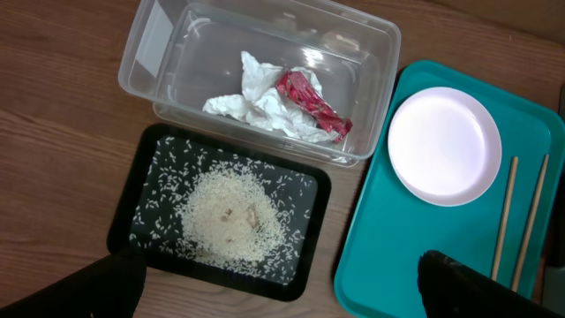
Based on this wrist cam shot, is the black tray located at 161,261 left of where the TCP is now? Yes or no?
yes
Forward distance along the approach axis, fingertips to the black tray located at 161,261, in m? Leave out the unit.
0.231
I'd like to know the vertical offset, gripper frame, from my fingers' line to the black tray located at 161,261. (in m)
down 0.236
